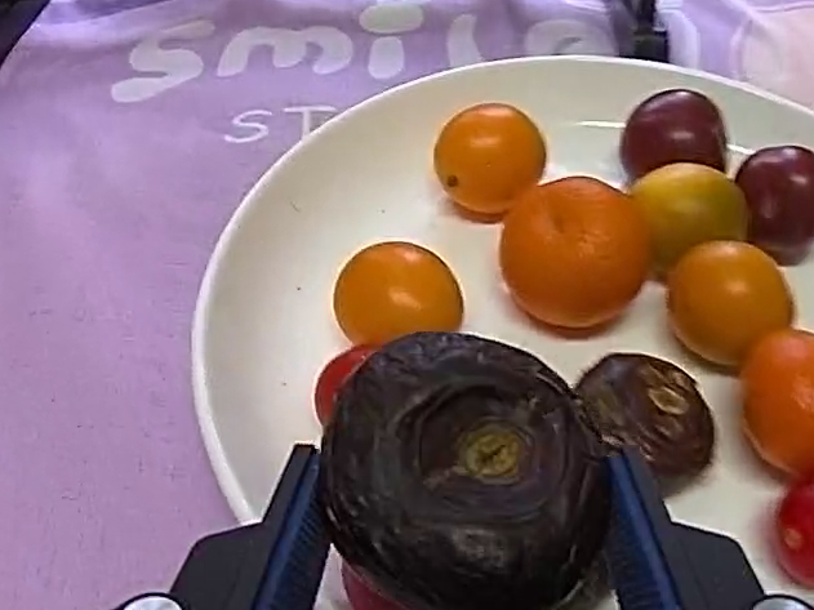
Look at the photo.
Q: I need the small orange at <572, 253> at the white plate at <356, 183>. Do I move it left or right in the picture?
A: left
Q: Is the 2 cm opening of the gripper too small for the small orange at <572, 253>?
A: yes
